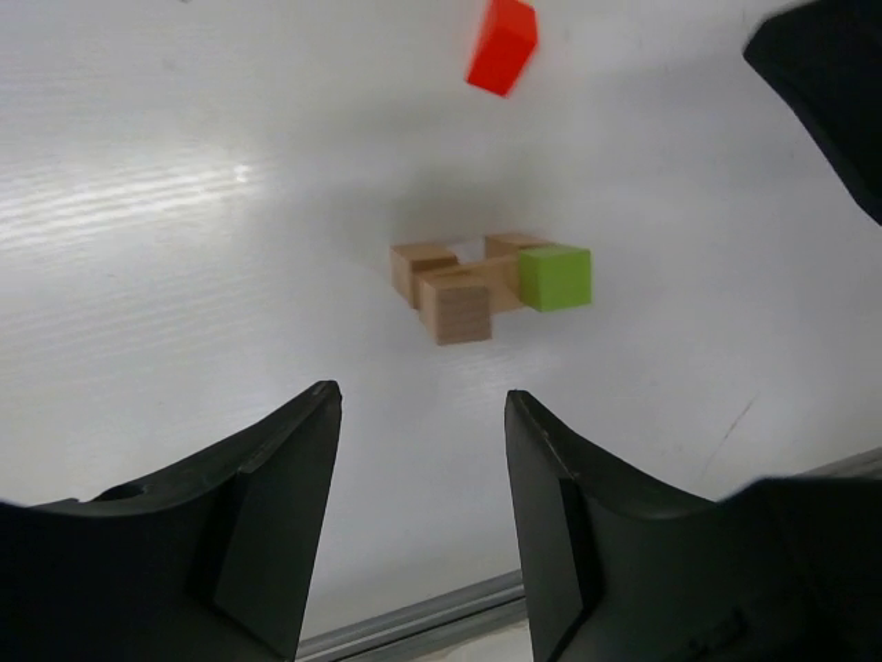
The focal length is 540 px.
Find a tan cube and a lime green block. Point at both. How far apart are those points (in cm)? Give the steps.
Tan cube: at (455, 311), depth ≈ 22.6 cm
Lime green block: at (556, 272), depth ≈ 23.4 cm
Offset across the image ≈ 4.7 cm
Depth offset = 23.4 − 22.6 = 0.8 cm
Total distance = √(offset across the image² + depth offset²) = √(4.7² + 0.8²) = 4.8 cm
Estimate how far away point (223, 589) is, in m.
0.075
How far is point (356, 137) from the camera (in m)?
0.280
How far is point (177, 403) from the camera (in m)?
0.293
